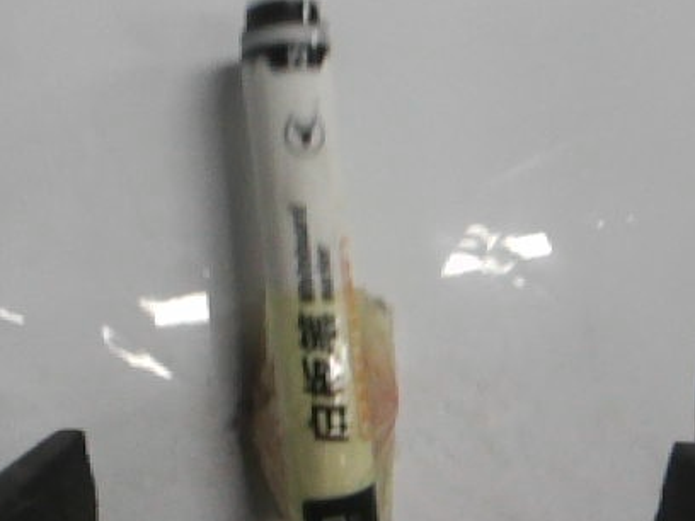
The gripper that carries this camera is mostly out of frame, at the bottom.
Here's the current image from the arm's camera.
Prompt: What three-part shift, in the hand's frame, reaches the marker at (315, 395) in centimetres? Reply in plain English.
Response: 1.0 cm left, 0.3 cm up and 2.3 cm forward to reach the marker at (315, 395).

